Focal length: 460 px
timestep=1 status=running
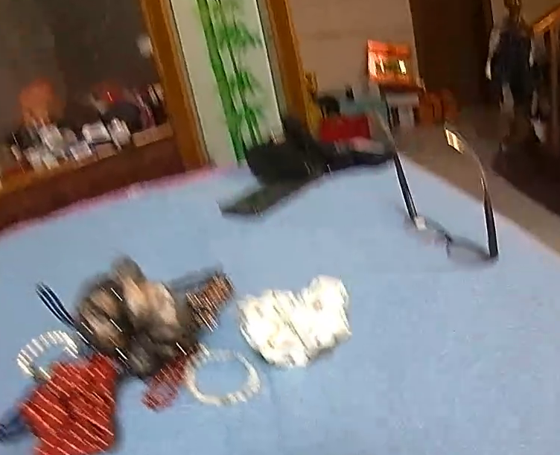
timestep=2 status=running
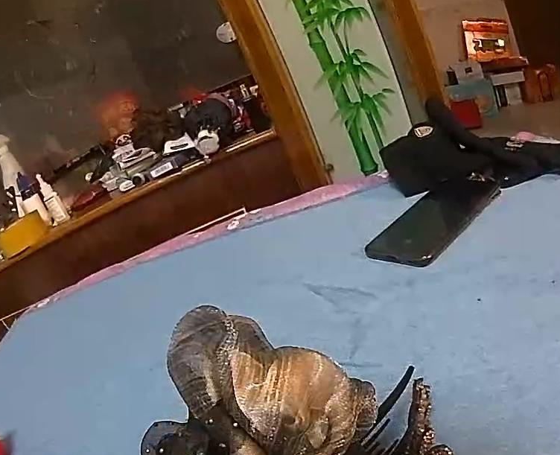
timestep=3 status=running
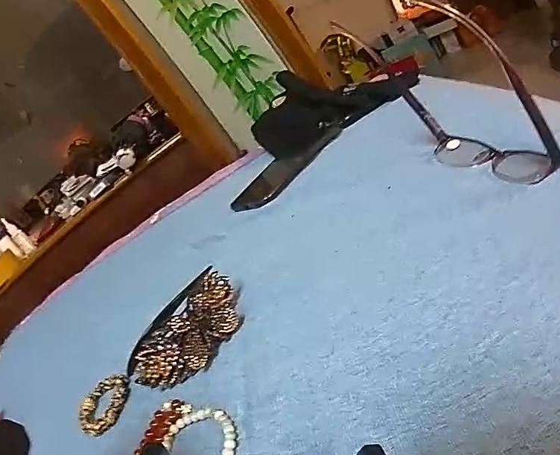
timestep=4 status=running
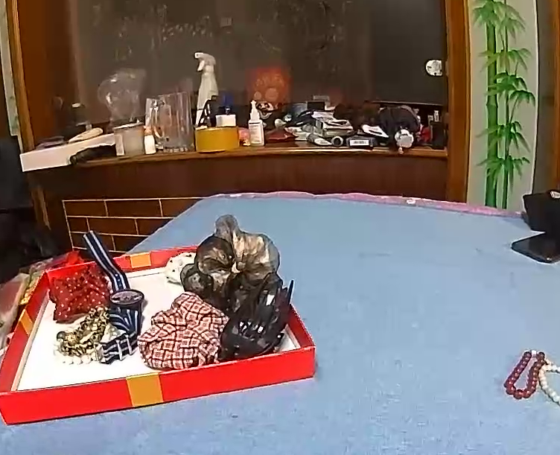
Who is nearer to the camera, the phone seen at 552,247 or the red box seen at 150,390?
red box
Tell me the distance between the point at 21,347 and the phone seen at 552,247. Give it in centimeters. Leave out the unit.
72.8
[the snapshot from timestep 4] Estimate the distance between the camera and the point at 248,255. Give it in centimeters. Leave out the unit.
43.0
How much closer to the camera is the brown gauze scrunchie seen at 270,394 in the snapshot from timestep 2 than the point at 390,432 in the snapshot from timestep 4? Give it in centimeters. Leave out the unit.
18.8
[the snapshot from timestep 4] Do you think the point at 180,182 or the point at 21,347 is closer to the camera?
point at 21,347
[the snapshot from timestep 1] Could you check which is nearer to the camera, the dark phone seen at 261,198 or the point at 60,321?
point at 60,321
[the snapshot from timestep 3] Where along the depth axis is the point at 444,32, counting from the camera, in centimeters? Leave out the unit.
369.7
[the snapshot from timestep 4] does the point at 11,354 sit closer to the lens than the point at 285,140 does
Yes
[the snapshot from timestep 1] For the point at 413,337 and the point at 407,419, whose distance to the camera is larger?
point at 413,337
